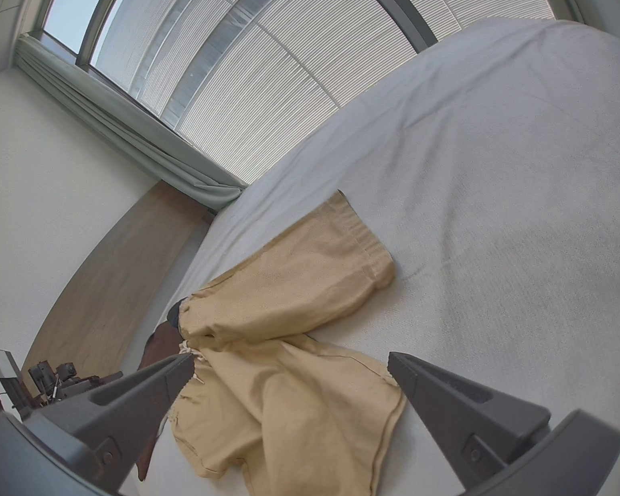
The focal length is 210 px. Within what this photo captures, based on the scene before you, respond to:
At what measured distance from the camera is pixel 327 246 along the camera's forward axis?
0.300 meters

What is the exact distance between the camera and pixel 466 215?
178 mm

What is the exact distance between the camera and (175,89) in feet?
2.958

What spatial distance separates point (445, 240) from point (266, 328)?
0.216 meters

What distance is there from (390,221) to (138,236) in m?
1.234

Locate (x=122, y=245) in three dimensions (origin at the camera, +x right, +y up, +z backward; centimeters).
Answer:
(-97.6, 1.8, -83.6)

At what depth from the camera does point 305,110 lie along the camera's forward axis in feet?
3.360

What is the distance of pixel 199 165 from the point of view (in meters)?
1.116

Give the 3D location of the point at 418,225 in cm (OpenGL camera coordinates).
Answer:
(11.8, 2.5, -21.4)

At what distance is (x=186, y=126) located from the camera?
105.3 cm

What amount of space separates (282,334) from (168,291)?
1015 mm

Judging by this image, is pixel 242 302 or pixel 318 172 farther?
pixel 318 172

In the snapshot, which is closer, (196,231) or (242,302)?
(242,302)

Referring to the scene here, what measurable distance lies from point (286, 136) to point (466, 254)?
1.199 m

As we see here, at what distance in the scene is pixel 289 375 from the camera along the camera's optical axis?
19.7 centimetres

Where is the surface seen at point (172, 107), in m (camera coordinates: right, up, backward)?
(-0.828, 0.882, -0.971)

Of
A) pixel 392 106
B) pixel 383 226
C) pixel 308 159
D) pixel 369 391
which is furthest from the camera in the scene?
pixel 308 159

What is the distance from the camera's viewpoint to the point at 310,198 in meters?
0.455

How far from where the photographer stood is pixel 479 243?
154 millimetres

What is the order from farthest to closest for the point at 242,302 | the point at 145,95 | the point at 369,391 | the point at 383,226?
the point at 145,95 → the point at 242,302 → the point at 383,226 → the point at 369,391

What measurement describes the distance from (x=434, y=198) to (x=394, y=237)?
0.066 metres

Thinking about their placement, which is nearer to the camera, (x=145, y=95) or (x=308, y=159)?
(x=308, y=159)

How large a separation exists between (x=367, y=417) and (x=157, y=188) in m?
1.520
